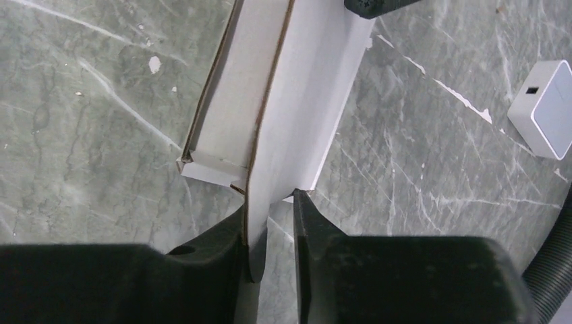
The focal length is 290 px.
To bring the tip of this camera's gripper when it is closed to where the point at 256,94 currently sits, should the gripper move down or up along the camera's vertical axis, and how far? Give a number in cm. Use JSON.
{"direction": "up", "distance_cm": 6.1}

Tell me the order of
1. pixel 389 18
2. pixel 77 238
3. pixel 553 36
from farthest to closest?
pixel 553 36
pixel 389 18
pixel 77 238

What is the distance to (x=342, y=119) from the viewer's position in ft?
0.698

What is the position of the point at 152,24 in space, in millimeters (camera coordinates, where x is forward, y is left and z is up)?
(148, 71, 69)

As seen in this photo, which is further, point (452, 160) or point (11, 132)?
point (452, 160)

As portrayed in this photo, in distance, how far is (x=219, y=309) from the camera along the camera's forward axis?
0.062 metres

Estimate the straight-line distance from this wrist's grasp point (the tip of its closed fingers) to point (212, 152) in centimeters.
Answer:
5.2

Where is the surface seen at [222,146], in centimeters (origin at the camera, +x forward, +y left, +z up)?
(17.4, 4.0, 0.8)

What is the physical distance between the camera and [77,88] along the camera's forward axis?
140 mm

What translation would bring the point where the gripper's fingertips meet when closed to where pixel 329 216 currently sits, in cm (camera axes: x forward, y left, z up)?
(8.0, -3.6, -2.5)

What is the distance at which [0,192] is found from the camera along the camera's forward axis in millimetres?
137

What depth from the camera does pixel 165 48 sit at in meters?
0.153

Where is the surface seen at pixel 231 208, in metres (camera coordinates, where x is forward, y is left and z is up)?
(0.191, 0.039, -0.032)

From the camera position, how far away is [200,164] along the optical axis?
16.3 centimetres

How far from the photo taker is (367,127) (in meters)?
0.225

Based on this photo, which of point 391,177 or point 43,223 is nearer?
point 43,223

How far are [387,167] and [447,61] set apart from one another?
0.103m

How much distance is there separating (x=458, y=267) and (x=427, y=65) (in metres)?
0.242

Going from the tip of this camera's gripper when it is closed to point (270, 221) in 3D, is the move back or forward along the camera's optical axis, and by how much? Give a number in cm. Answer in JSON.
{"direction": "forward", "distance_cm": 5.7}

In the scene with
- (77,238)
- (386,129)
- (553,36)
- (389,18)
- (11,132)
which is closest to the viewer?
(11,132)

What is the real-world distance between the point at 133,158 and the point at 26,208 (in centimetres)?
5.3

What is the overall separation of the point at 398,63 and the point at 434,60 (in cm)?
3.9

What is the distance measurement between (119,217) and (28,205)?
0.040 m

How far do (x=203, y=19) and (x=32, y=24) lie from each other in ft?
0.245

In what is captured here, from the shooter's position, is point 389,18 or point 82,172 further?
point 389,18

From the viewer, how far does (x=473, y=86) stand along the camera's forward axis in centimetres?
26.8

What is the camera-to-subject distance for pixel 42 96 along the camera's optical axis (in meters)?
0.136
